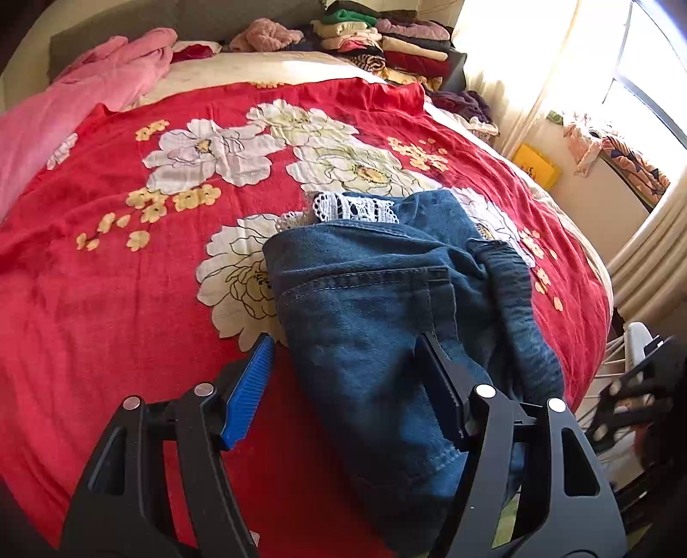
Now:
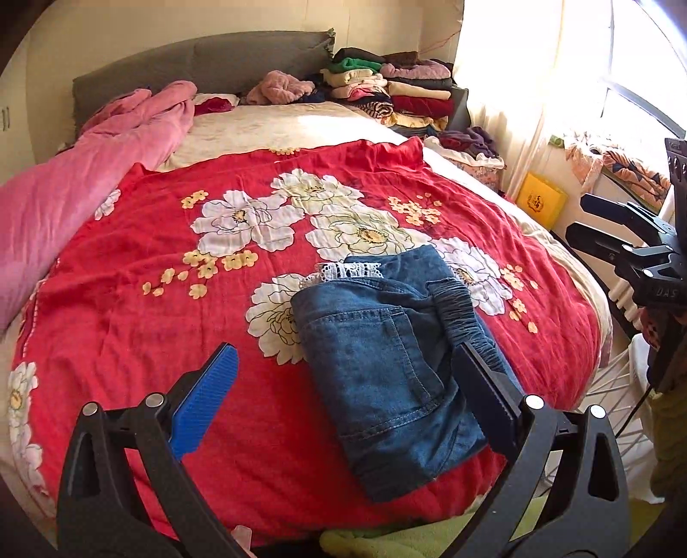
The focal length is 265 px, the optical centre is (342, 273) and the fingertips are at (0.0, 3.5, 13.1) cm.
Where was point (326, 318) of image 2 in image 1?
[322, 282]
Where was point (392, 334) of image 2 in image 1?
[423, 317]
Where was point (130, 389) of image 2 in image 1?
[52, 383]
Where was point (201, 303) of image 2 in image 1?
[140, 256]
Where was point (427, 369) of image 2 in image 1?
[472, 368]
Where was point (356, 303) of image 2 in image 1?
[369, 259]
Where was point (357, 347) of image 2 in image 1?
[374, 337]
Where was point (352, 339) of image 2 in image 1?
[365, 322]
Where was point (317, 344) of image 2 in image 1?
[306, 325]
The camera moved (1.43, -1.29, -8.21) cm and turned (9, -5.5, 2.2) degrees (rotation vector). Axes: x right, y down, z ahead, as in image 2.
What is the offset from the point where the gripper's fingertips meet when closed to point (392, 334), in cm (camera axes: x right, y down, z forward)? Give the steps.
In image 1: (423, 317)
Lens distortion: small
Corrected for the turn = (423, 317) rotated by (-9, 5.5, -2.2) degrees = (458, 360)
Parallax in x = 458 - 392 = 66 px
Pixels from centre = 458 - 342 = 116 px
Depth = (focal length · move right - pixels from centre · move ahead) / parallax = (265 · 1.43 - 116 · (-8.21)) / 66 = (378.95 - (-952.36)) / 66 = 1331.31 / 66 = 20.2 cm
Right of the camera ≈ 3.9 cm
Down from the camera ≈ 4.8 cm
Offset = (right, down, depth) - fingertips = (3.9, 4.8, 20.2) - (0.0, 3.5, 13.1) = (3.9, 1.3, 7.1) cm
Would closing now pinch that exact spot? no
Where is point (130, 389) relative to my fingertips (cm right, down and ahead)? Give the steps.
In image 1: (52, 383)
Lens distortion: too large to triangulate
Estimated depth ≈ 16.4 cm
Right of the camera ≈ -19.2 cm
Down from the camera ≈ 10.5 cm
Offset = (right, down, depth) - fingertips = (-19.2, 10.5, 16.4) - (0.0, 3.5, 13.1) = (-19.2, 7.0, 3.3) cm
Would closing now pinch that exact spot? no
